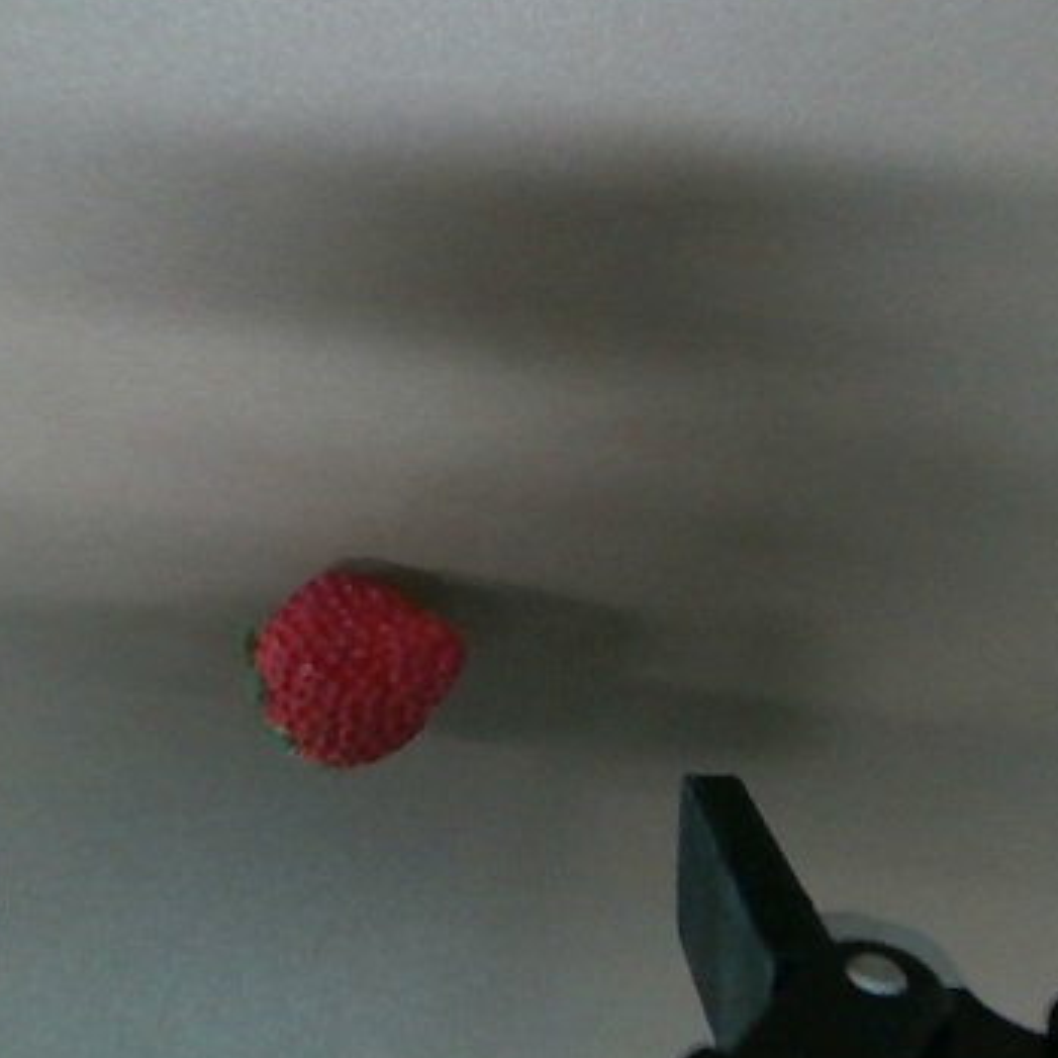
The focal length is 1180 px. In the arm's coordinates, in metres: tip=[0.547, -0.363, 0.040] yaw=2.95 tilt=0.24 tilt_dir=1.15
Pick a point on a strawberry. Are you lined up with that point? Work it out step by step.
Strawberry: pixel (356, 662)
Going straight down, the gripper lands at: (351, 707)
Gap right in the picture ≈ 0.001 m
Gap up in the picture ≈ 0.006 m
Picture right, in the arm's axes = (cos(yaw), sin(yaw)) = (cos(2.95), sin(2.95)) = (-0.982, 0.190)
Picture up, in the arm's axes = (-sin(yaw), cos(yaw)) = (-0.190, -0.982)
Move = gap right × picture right + gap up × picture up = 0.001 × (-0.982, 0.190) + 0.006 × (-0.190, -0.982) = (-0.002, -0.006) m
Goal = tip + move = (0.547, -0.363) + (-0.002, -0.006) = (0.545, -0.369) m
Length of the move = √((-0.002)² + (-0.006)²) = 0.006 m
Lined up (within 0.02 m)? 0.006 < 0.02, so yes
